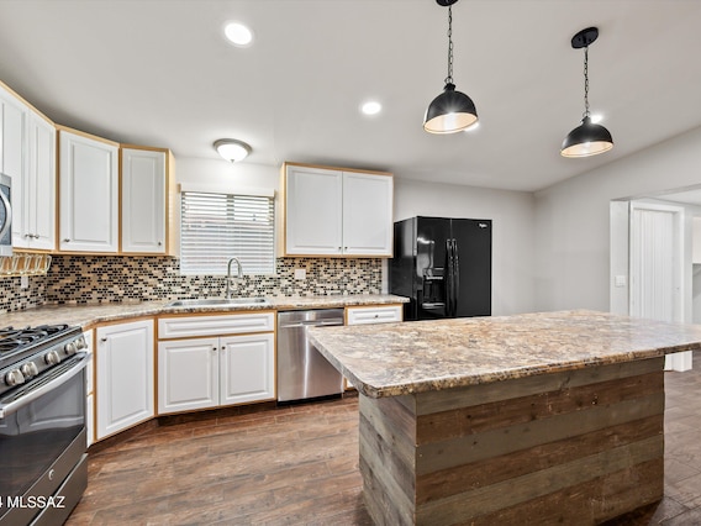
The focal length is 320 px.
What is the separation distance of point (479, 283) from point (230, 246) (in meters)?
2.68

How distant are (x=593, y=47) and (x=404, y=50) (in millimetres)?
1278

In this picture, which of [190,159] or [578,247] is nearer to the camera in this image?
[190,159]

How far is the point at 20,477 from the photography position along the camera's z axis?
4.35 ft

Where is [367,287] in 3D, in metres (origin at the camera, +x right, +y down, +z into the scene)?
(0.20, 0.29, 3.85)

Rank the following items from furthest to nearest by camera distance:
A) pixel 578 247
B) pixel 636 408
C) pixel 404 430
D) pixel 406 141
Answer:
pixel 578 247 > pixel 406 141 > pixel 636 408 > pixel 404 430

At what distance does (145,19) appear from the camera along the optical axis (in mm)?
1716

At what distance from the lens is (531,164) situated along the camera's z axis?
3.80 meters

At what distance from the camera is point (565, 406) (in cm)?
142

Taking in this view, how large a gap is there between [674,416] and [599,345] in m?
2.37

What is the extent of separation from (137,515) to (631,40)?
402cm

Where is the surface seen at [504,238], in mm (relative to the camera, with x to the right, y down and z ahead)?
(2178, -343, 4570)

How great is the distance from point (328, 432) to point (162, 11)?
2.83 m

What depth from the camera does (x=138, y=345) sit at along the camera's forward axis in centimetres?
243

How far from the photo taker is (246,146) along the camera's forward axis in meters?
3.05

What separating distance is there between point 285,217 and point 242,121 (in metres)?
0.93

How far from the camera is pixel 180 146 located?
302 centimetres

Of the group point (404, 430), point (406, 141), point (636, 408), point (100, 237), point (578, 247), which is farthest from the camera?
point (578, 247)

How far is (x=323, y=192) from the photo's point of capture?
335 centimetres

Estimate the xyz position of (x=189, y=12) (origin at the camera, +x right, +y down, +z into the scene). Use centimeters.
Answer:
(-84, -130, 169)

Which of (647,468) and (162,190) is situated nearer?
(647,468)

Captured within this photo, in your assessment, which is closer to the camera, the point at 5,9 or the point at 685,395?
the point at 5,9

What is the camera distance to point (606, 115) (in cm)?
288
